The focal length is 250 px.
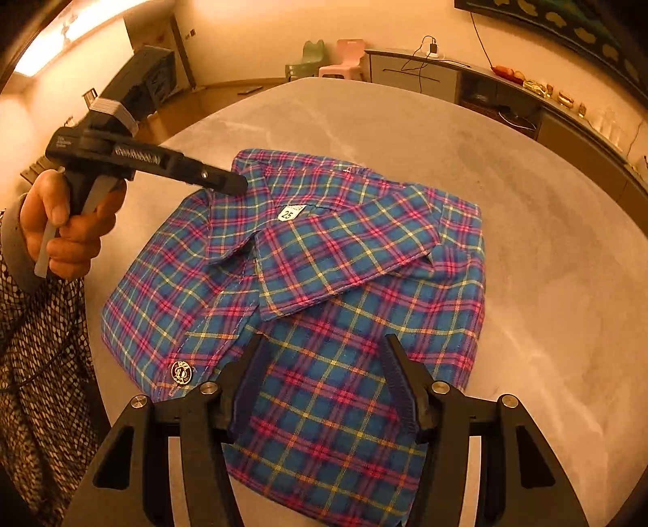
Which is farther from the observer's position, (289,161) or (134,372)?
(289,161)

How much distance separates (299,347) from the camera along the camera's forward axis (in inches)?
5.62

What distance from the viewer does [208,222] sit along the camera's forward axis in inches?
7.90

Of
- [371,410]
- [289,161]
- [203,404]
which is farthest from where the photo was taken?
[289,161]

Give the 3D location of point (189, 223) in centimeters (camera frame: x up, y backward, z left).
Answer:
(4.8, -20.8, 12.7)

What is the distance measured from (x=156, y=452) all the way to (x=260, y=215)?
0.182 metres

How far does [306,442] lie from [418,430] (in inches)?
2.95

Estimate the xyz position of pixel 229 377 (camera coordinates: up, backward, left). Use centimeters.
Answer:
(-3.8, -8.3, 3.5)

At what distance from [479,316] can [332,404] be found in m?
0.100

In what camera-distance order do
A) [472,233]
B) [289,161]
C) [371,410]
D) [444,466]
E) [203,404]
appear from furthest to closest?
[289,161] > [472,233] > [371,410] > [203,404] > [444,466]

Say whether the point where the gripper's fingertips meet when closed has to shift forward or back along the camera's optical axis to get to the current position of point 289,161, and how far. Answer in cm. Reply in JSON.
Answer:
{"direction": "forward", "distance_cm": 10.6}

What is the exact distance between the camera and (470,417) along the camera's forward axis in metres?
0.062

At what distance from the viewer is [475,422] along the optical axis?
0.060 m

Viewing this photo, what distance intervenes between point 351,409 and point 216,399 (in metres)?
0.077

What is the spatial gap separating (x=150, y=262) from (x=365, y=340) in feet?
0.630

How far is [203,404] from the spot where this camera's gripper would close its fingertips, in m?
0.075

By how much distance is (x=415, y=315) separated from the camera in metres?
0.145

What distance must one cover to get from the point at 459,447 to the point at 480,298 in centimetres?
11.0

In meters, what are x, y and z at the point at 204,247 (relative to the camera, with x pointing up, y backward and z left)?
(0.023, -0.191, 0.100)

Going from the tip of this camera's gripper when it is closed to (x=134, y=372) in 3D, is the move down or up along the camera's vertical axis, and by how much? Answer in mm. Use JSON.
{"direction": "down", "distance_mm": 33}

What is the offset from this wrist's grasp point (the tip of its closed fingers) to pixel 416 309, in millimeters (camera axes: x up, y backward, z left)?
(15, -18, -56)

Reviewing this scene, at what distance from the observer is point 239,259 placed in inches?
7.15

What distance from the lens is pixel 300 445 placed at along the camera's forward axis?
0.364 ft

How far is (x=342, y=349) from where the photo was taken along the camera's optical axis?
14.0 cm

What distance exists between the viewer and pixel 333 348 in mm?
141

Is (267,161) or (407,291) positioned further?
(267,161)
